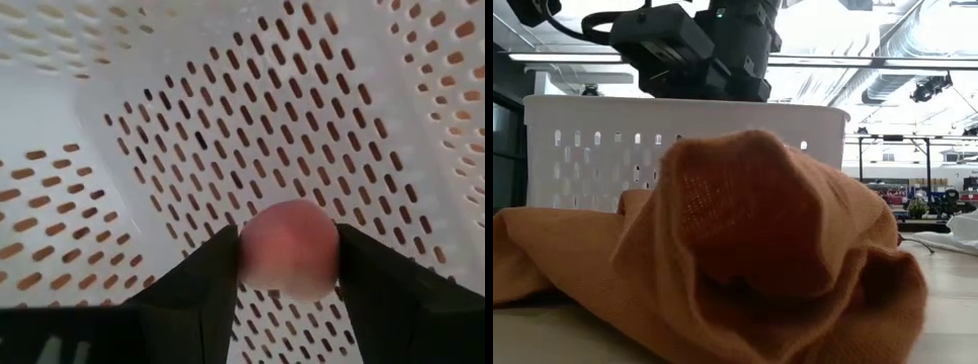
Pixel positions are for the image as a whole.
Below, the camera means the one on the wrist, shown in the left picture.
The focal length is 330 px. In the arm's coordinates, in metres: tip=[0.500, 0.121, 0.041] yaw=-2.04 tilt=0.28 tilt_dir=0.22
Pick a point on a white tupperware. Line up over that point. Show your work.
White tupperware: at (82, 131)
Spot straight below the gripper: (291, 238)
Error right in the picture ~ -0.092 m
Error up in the picture ~ 0.036 m
Picture right, in the arm's axes = (cos(yaw), sin(yaw)) = (cos(-2.04), sin(-2.04)) = (-0.452, -0.892)
Picture up, in the arm's axes = (-sin(yaw), cos(yaw)) = (0.892, -0.452)
Move = error right * picture right + error up * picture up = -0.092 * (-0.452, -0.892) + 0.036 * (0.892, -0.452) = (0.074, 0.066) m
Goal = tip + move = (0.500, 0.121) + (0.074, 0.066) = (0.574, 0.187) m
Distance to move = sqrt(0.074**2 + 0.066**2) = 0.099 m
Lined up already (within 0.02 m)? 0.099 >= 0.02, so no
